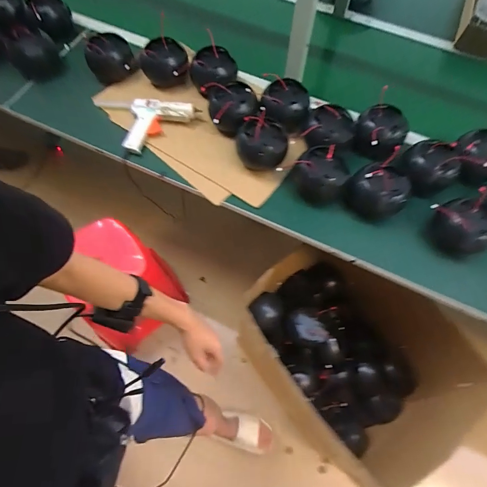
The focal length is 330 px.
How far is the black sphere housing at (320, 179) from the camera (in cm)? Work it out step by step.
Endpoints: (320, 146), (320, 206)
Physical size ≈ 14.7 cm
Size in the image = 206 − 146 = 60 px
Distance = focal length × physical size ÷ size in the image = 330 × 14.7 ÷ 60 = 80.8 cm
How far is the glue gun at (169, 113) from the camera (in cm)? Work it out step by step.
Endpoints: (122, 147), (191, 104)
Physical size ≈ 21.7 cm
Size in the image = √((191 − 122)² + (147 − 104)²) = 81 px
Distance = focal length × physical size ÷ size in the image = 330 × 21.7 ÷ 81 = 88.4 cm
